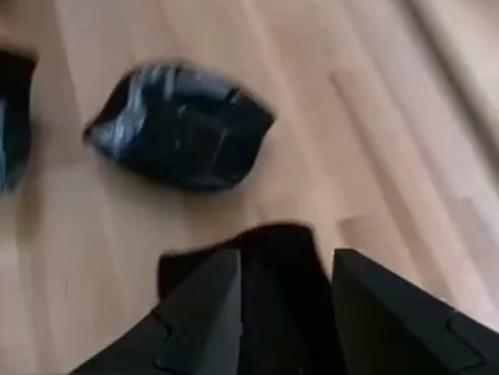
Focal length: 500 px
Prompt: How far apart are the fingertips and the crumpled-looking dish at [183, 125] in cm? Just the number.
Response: 18.5

